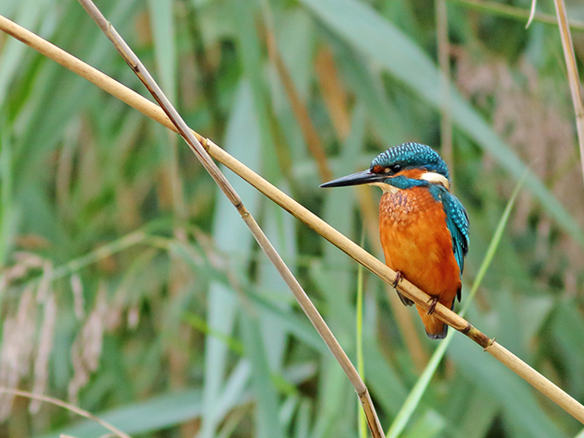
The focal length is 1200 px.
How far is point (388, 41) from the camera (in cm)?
98.9
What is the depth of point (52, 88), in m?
1.053
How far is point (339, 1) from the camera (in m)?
0.993
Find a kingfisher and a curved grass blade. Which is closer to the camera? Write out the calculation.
Kingfisher: at (419, 225), depth: about 83.9 cm
Curved grass blade: at (445, 344), depth: about 73.3 cm
Depths: 73.3 < 83.9
Answer: curved grass blade
